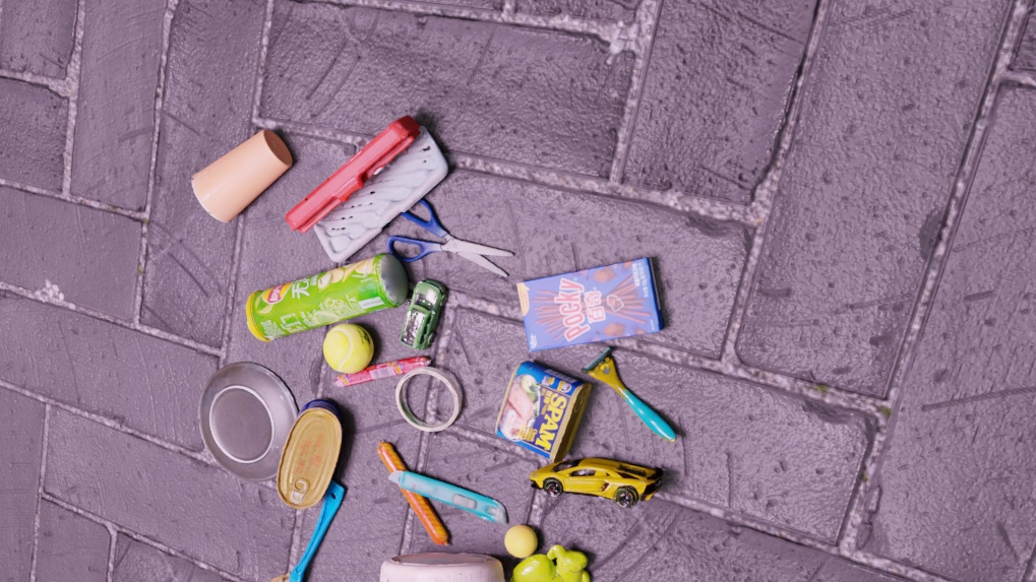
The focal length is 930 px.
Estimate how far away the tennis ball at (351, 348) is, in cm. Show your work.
Opposite edges: (322, 347), (374, 347)
Actual span across the line of sight ≈ 6.8 cm
Span in pixels = 374 - 322 = 52 px
Depth = focal length × actual span / span in pixels = 930 × 6.8 / 52 = 121.6 cm
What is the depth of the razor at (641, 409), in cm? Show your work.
Opposite edges: (598, 355), (673, 441)
Actual span across the line of sight ≈ 13.2 cm
Span in pixels = √((673 - 598)² + (441 - 355)²) = 114 px
Depth = focal length × actual span / span in pixels = 930 × 13.2 / 114 = 107.7 cm
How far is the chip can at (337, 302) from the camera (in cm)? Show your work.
Opposite edges: (246, 318), (407, 275)
Actual span across the line of sight ≈ 21.7 cm
Span in pixels = √((407 - 246)² + (318 - 275)²) = 167 px
Depth = focal length × actual span / span in pixels = 930 × 21.7 / 167 = 120.8 cm
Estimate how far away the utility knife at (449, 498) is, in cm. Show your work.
Opposite edges: (390, 473), (507, 516)
Actual span across the line of sight ≈ 16.0 cm
Span in pixels = √((507 - 390)² + (516 - 473)²) = 125 px
Depth = focal length × actual span / span in pixels = 930 × 16.0 / 125 = 119.0 cm
